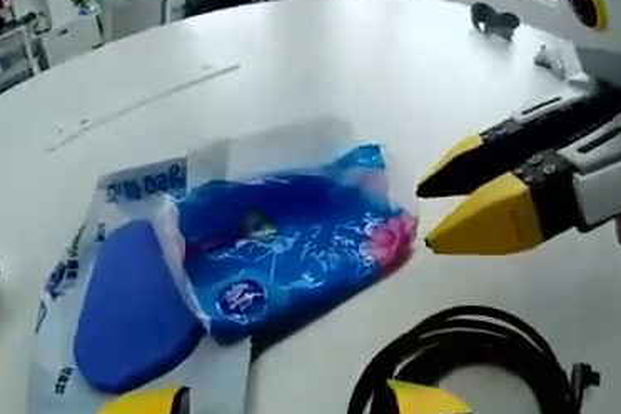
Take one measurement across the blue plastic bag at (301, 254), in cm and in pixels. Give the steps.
Physical size ≈ 7.7 cm
Endpoints: (281, 173), (316, 315)
Size in pixels = √((316 − 281)² + (315 − 173)²) = 146 px
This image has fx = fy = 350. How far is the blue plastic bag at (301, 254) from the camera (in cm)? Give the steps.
Depth = focal length × physical size / size in pixels = 350 × 7.7 / 146 = 18.5 cm
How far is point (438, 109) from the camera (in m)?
0.34
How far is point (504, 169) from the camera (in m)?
0.14
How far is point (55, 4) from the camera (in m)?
3.58
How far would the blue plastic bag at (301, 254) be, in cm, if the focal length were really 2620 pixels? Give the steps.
Depth = focal length × physical size / size in pixels = 2620 × 7.7 / 146 = 138.2 cm
